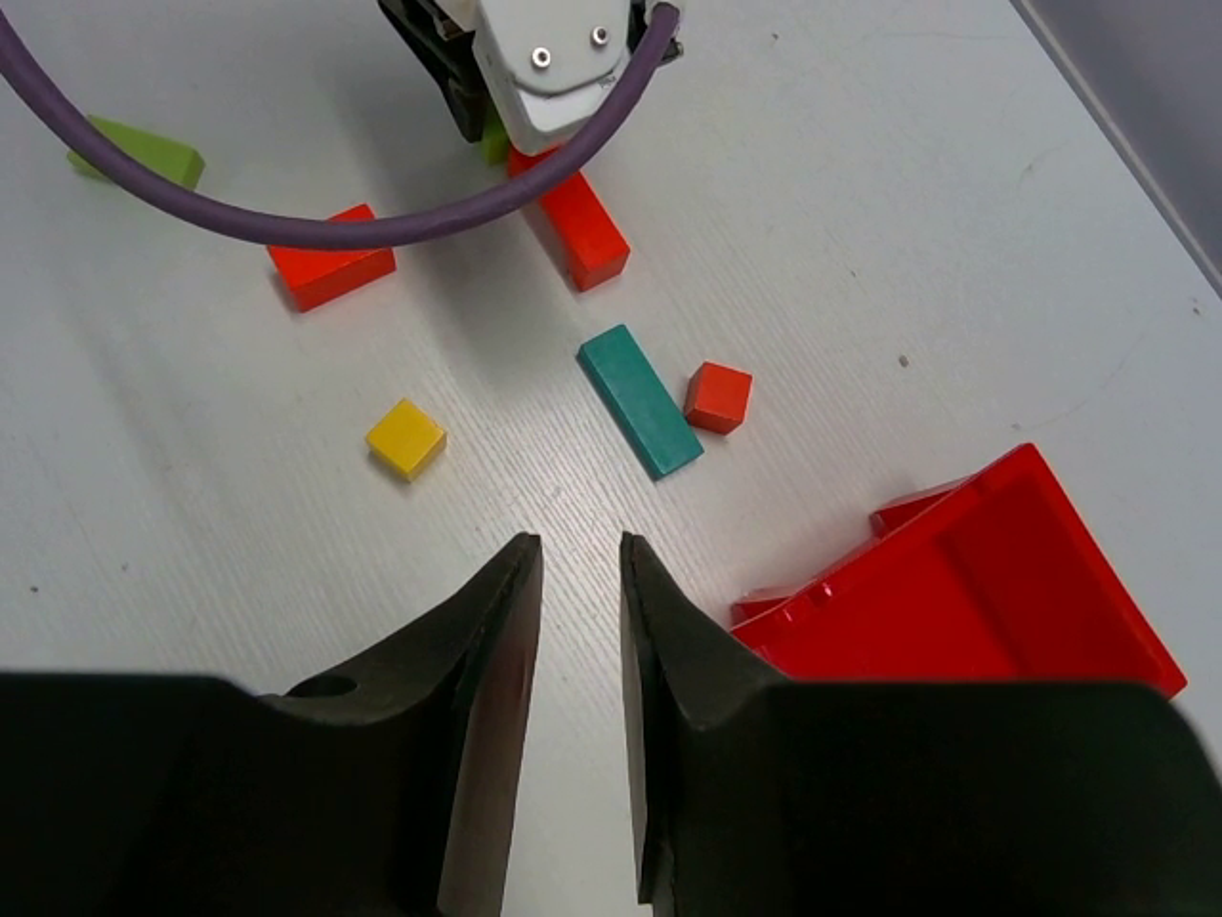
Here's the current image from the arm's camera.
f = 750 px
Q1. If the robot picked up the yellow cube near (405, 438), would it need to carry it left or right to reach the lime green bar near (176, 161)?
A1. left

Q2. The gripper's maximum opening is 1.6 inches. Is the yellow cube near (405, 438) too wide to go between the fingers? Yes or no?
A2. no

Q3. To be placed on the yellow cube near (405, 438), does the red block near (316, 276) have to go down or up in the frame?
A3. down

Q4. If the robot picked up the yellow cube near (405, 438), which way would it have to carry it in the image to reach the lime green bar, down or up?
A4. up

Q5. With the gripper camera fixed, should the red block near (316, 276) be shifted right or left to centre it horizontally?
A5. right

